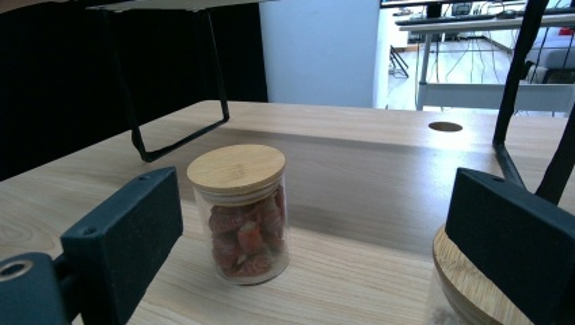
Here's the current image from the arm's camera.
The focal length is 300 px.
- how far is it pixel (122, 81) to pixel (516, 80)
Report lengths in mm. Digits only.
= 506
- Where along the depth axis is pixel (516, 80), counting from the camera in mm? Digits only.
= 370
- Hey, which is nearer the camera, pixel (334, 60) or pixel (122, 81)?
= pixel (122, 81)
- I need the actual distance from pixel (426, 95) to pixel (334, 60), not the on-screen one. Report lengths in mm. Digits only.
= 645
